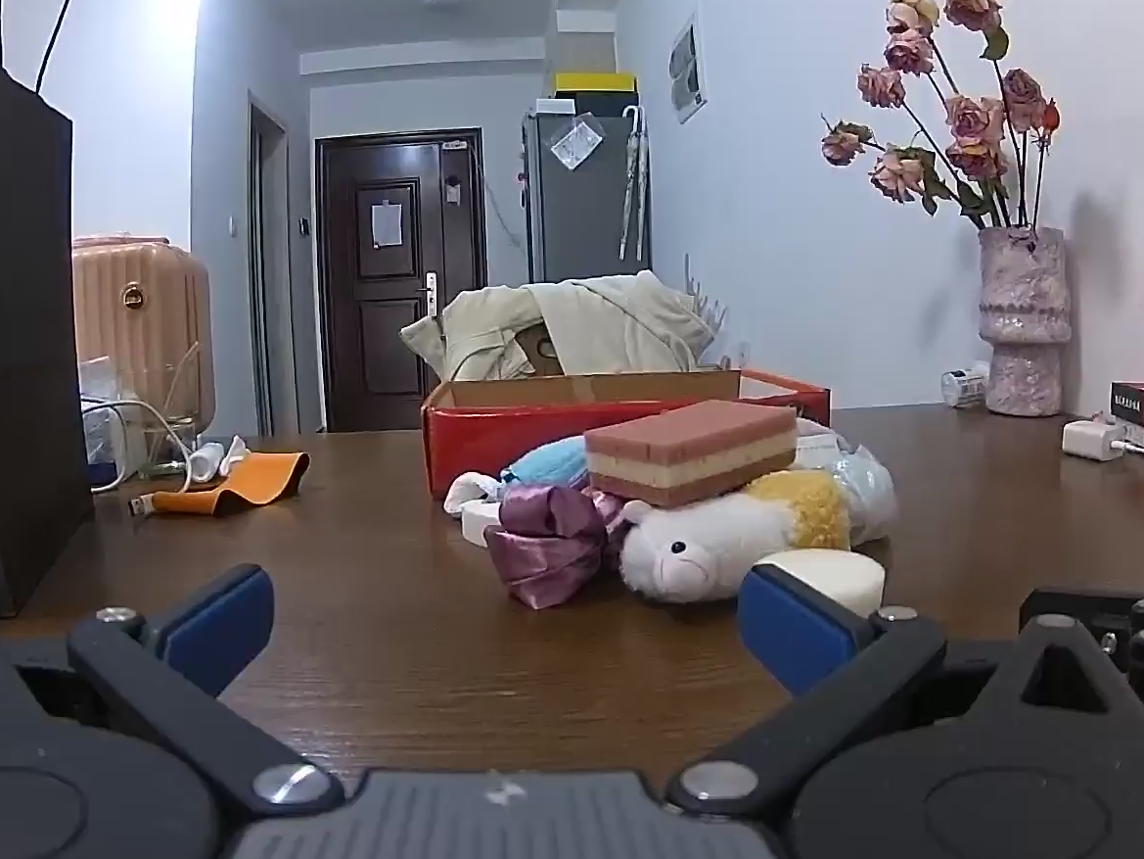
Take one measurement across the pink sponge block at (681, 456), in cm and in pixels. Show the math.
Real size: about 11.6 cm
Endpoints: (591, 480), (797, 426)
Size in the image = sqrt((797 - 591)^2 + (480 - 426)^2) = 213 px
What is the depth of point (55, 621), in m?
0.31
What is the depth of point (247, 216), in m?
3.48
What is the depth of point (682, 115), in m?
2.54
